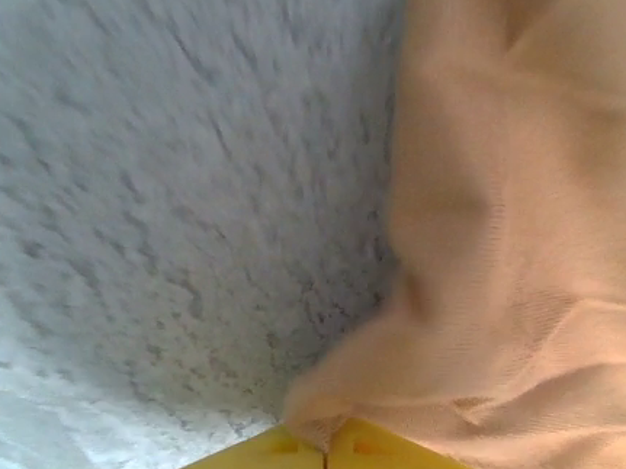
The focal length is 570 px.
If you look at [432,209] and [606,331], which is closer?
[432,209]

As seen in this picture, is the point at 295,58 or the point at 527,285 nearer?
the point at 295,58

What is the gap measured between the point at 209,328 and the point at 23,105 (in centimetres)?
4.0

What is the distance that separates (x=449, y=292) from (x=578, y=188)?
2.7 centimetres

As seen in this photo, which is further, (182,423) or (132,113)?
(182,423)

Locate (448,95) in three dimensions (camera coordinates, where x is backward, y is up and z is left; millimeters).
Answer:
(-73, 18, -17)

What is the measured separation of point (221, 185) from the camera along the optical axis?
74 millimetres

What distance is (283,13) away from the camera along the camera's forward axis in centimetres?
6.5

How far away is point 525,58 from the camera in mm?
77

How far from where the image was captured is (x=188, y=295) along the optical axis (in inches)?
3.23

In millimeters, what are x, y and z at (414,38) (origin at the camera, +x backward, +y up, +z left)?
(-69, 24, -12)

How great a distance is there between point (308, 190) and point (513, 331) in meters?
0.045

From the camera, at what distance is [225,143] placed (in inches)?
2.81

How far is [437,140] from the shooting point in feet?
0.251

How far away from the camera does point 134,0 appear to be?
6.1 centimetres

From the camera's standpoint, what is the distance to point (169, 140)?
70mm

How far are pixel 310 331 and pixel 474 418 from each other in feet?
0.128
